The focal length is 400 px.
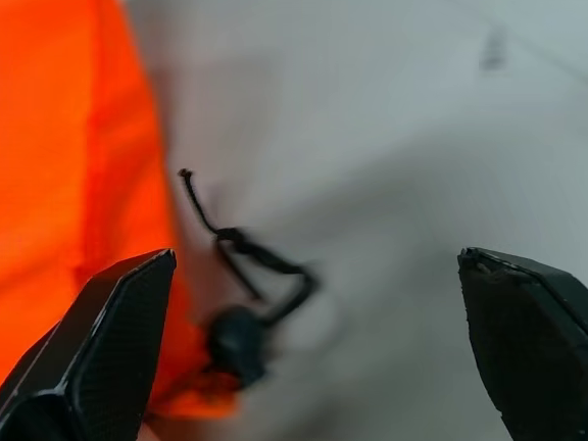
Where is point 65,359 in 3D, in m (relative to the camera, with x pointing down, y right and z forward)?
(0.021, -0.035, 0.058)

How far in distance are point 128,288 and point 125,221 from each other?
51 mm

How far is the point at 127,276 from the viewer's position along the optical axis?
7.6 cm

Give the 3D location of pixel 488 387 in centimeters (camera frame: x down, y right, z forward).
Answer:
(3.6, 4.2, 8.7)

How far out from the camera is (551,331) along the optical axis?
68mm

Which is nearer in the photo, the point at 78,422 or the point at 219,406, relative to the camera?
the point at 78,422

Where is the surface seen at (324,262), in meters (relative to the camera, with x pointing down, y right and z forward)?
(0.014, 0.010, 0.131)

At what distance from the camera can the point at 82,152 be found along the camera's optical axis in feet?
0.42

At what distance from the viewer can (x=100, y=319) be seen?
6.5 centimetres

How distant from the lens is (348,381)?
0.360ft

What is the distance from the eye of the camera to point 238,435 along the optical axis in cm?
10.5

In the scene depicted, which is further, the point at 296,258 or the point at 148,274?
the point at 296,258

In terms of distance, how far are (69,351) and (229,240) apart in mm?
80

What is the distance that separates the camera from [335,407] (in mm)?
106

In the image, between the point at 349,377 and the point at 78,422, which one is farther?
the point at 349,377

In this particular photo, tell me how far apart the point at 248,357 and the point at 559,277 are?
78 millimetres

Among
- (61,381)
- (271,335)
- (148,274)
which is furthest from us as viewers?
(271,335)

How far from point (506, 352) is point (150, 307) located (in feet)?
0.24

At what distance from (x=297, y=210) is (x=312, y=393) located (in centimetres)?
6.0

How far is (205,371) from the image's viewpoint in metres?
0.11

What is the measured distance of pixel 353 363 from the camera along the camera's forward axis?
11.2cm

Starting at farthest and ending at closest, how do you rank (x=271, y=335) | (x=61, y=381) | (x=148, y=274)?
(x=271, y=335)
(x=148, y=274)
(x=61, y=381)
